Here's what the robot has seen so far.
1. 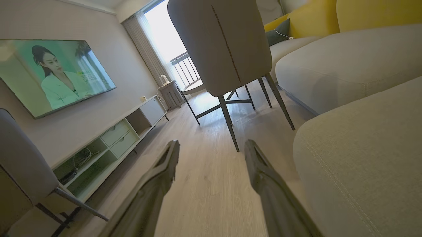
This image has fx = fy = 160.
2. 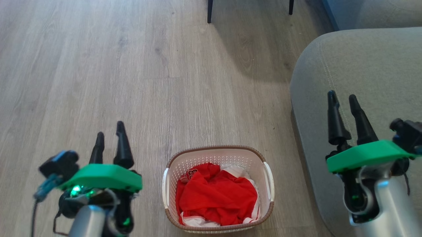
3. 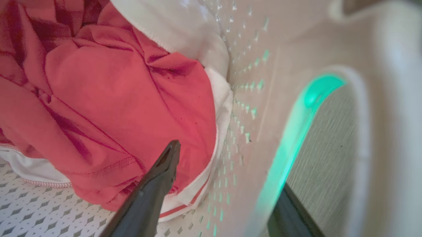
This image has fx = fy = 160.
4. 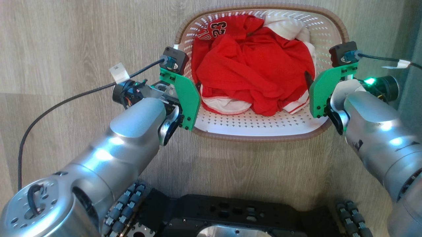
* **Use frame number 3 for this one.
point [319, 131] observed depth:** 18.0 cm
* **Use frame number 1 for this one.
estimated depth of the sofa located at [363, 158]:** 28.3 cm
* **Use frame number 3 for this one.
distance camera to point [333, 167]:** 18.6 cm
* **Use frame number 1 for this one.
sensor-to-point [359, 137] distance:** 32.2 cm
